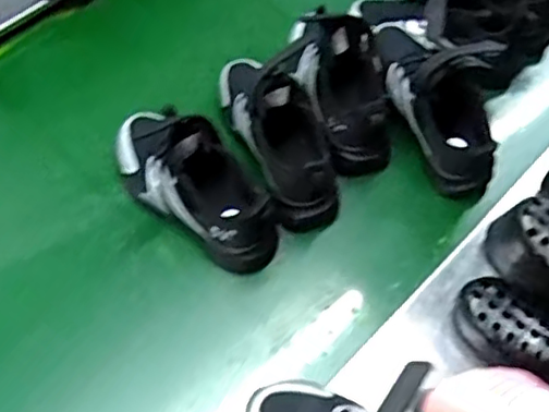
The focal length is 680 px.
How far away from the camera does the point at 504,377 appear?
0.495m

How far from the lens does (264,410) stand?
547 mm

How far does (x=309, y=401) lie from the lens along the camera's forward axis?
549 mm

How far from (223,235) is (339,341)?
15.1 centimetres

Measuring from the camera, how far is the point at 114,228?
69.2cm

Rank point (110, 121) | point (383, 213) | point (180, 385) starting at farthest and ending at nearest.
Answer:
point (110, 121) → point (383, 213) → point (180, 385)

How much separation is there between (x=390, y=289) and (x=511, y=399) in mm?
229

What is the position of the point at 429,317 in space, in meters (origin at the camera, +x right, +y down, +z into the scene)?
(0.150, 0.108, 0.652)

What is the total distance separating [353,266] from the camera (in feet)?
2.277

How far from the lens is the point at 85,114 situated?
0.812 meters

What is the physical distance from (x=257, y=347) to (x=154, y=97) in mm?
341

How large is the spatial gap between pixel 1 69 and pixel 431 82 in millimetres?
505

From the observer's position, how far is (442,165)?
2.337ft

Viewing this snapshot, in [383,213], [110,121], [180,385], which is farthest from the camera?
[110,121]

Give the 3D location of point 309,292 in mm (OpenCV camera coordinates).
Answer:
(36, 88, 685)

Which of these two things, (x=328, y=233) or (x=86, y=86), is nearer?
(x=328, y=233)

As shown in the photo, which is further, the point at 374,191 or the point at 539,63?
the point at 539,63

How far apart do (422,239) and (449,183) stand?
6.6 cm

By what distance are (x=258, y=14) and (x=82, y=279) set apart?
416 mm

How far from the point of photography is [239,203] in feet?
2.217

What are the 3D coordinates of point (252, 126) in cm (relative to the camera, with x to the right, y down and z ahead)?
(-2.3, -8.0, 69.0)

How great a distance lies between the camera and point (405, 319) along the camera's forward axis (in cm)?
65.2

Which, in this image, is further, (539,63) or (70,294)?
(539,63)
